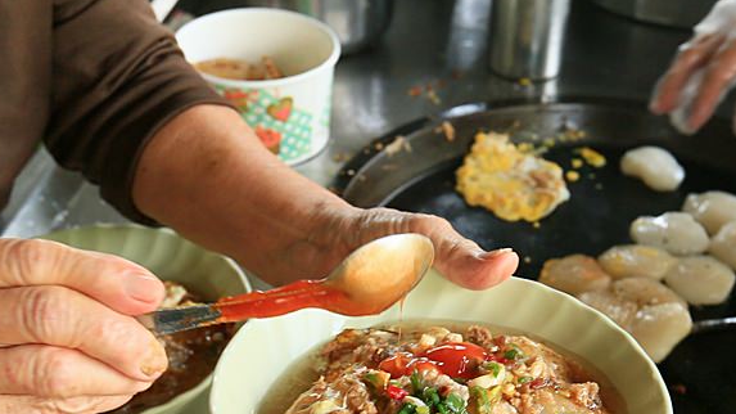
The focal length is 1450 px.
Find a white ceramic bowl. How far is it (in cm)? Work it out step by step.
Pixel: (447, 306)
Edges: (211, 394), (664, 394)
Apparent size = 664 - 211 = 453 px
Actual size ≈ 19.1 cm
Distance = focal length * actual size / apparent size = 1450 * 19.1 / 453 = 61.1 cm
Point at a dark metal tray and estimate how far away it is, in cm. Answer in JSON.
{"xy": [600, 219], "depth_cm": 93.8}
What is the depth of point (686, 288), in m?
0.876
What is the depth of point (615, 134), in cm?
100.5
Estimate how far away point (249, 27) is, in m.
0.944
